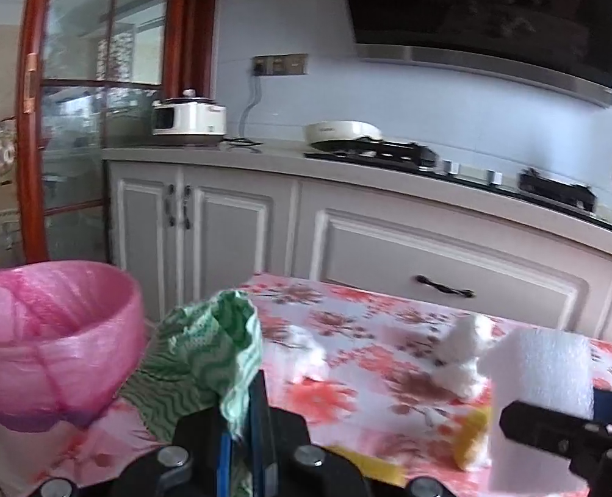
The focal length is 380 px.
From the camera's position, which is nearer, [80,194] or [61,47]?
[61,47]

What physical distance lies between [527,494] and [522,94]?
128.1cm

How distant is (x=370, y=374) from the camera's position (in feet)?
1.339

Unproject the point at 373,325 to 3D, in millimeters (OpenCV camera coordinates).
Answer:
(99, 108, 530)

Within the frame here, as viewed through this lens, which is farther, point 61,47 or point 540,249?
point 61,47

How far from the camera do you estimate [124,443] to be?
0.844 feet

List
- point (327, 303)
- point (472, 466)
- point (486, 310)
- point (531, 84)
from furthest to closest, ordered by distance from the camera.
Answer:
point (531, 84)
point (486, 310)
point (327, 303)
point (472, 466)

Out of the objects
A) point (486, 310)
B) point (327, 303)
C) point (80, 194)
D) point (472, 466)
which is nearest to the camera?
point (472, 466)

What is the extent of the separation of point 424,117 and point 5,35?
4990 mm

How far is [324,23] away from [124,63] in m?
0.837

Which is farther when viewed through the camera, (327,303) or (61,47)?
(61,47)

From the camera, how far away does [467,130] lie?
1.170 m

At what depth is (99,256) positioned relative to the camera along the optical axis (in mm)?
1442

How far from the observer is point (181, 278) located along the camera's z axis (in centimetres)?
113.9

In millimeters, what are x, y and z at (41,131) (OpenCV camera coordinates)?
(-910, -454, 1054)

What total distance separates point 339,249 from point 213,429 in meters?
0.781

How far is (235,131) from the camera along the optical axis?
1.607 metres

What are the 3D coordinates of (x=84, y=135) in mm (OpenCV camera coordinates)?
(-847, -474, 1254)

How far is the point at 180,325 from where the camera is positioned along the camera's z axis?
0.362ft

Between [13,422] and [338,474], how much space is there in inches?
13.85

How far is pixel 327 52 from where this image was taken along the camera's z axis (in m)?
1.338

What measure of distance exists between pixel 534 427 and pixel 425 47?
1.228 m

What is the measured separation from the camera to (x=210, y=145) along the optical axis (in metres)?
1.379
